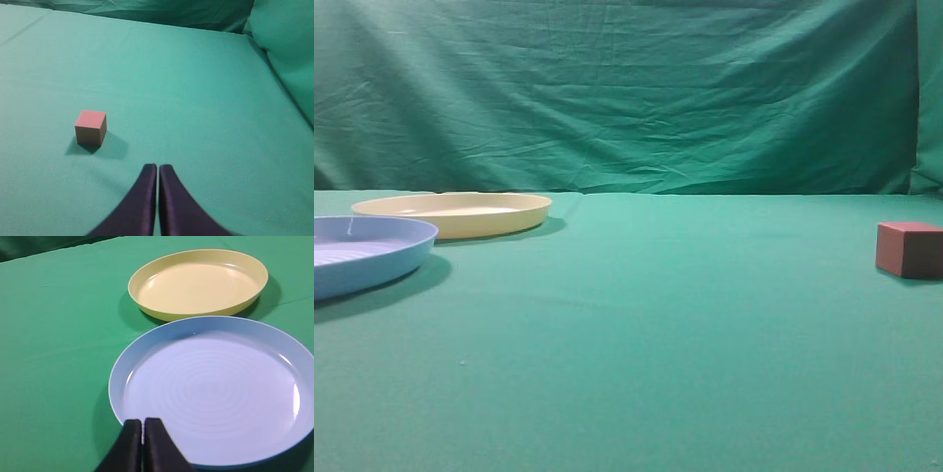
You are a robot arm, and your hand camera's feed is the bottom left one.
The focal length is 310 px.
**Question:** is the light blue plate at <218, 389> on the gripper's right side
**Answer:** yes

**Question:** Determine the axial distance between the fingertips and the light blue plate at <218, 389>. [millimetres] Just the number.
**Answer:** 183

